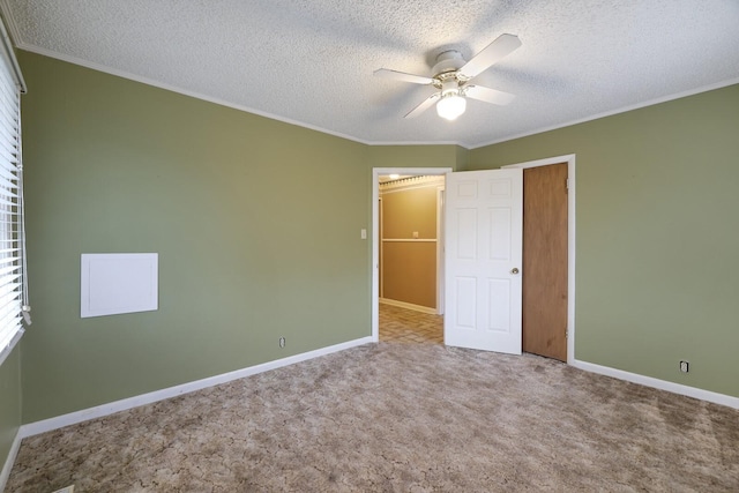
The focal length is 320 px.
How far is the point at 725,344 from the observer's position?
2471 mm

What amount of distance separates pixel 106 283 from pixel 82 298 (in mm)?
160

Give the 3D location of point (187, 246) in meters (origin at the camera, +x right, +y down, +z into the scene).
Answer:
(-1.50, 0.00, 2.65)

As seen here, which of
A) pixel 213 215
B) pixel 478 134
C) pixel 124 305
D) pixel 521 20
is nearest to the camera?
pixel 521 20

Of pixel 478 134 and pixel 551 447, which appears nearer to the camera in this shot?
pixel 551 447

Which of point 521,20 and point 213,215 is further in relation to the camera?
point 213,215

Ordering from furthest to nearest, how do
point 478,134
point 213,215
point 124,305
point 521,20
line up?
point 478,134 → point 213,215 → point 124,305 → point 521,20

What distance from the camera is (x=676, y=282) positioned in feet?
8.79

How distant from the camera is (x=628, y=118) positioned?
9.62ft

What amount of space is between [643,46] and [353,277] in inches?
123

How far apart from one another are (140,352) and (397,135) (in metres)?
3.19

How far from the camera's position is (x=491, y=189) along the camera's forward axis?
3701 millimetres

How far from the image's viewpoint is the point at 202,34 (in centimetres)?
192

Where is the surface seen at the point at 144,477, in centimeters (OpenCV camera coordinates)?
(-119, 122, 170)

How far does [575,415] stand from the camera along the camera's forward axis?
2.33 metres

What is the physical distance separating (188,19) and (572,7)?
208 centimetres

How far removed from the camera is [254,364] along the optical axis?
9.96ft

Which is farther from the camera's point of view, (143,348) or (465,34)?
(143,348)

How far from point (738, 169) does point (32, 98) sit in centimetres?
496

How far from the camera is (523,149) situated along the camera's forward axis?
3672 millimetres

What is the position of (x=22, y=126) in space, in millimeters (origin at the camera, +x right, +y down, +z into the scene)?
(-2181, -755, 2023)

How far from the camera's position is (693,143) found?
8.56 feet

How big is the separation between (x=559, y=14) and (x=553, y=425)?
2.52 m
